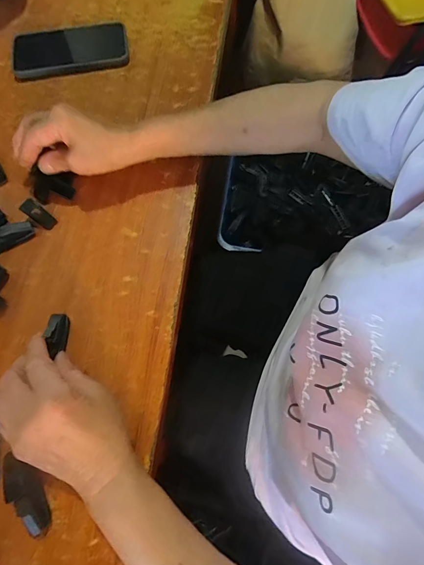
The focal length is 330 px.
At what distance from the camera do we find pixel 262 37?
0.925 meters

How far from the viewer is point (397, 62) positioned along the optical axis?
3.059 ft

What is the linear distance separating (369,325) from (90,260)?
0.981 ft

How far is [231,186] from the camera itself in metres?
0.769

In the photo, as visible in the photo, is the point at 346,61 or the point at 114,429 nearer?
the point at 114,429

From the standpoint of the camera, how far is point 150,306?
363mm

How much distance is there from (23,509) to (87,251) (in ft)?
0.821

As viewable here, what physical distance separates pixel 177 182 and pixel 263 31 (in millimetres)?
786

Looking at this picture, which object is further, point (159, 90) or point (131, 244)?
point (159, 90)

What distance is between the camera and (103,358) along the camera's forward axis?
1.145ft

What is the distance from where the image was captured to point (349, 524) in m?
0.223

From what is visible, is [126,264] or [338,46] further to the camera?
[338,46]

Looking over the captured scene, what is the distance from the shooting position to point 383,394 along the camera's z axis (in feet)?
0.754

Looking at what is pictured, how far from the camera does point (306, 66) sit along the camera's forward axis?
997 mm

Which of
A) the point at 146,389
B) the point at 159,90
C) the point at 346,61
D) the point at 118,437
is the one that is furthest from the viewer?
the point at 346,61

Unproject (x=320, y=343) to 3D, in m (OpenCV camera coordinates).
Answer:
(0.097, 0.054, 0.290)

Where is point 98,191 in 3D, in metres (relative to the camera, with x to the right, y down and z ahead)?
(-0.140, -0.113, 0.410)

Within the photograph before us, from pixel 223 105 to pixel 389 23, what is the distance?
78.2 cm

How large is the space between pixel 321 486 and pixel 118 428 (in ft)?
0.566

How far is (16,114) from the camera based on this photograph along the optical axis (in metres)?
0.460

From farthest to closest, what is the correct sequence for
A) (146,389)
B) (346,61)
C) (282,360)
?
1. (346,61)
2. (282,360)
3. (146,389)

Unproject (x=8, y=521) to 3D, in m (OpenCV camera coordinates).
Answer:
(-0.185, 0.217, 0.313)

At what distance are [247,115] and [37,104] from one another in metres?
0.313
